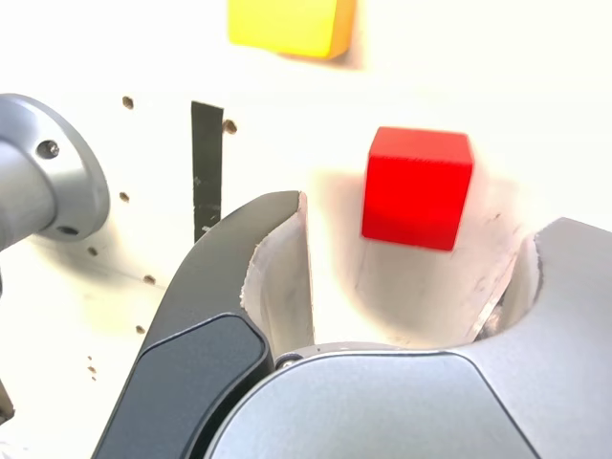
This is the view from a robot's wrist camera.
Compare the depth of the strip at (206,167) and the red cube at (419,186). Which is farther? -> strip
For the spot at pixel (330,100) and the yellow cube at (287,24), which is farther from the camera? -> spot at pixel (330,100)
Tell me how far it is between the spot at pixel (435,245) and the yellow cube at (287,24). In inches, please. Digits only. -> 4.1
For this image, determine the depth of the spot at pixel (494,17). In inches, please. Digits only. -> 5.7
